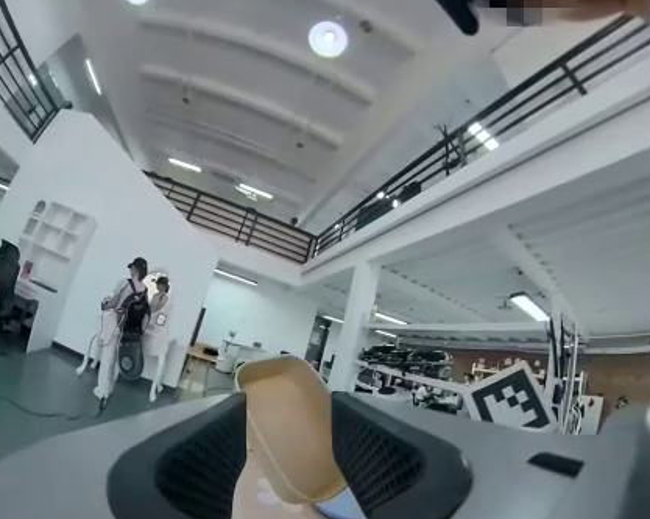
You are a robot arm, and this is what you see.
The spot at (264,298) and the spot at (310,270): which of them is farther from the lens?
spot at (264,298)
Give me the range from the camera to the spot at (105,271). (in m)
2.36
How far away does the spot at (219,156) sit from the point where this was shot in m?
6.98
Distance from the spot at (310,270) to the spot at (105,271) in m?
3.60
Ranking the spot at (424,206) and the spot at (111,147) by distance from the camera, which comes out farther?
spot at (111,147)
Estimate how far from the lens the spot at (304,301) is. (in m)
6.10
